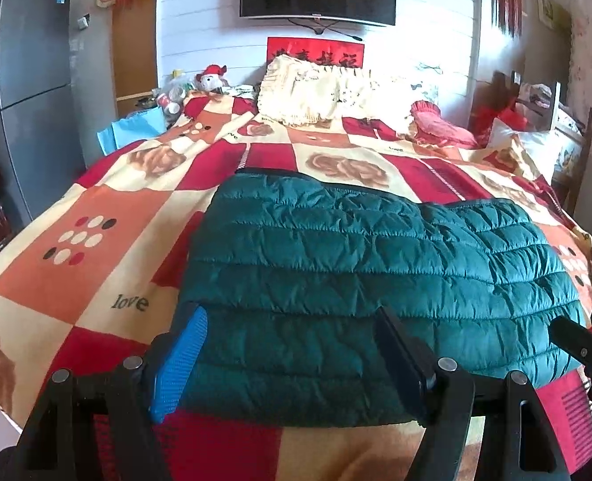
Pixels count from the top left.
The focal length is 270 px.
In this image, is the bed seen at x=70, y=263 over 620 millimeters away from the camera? no
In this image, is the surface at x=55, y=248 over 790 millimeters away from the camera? no
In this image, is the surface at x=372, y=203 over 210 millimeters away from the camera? yes
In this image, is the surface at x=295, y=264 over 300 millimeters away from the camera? no
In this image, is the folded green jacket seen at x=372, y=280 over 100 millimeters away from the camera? yes
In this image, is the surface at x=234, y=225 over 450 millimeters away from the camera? no
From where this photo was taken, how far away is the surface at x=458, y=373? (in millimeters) 63 millimeters
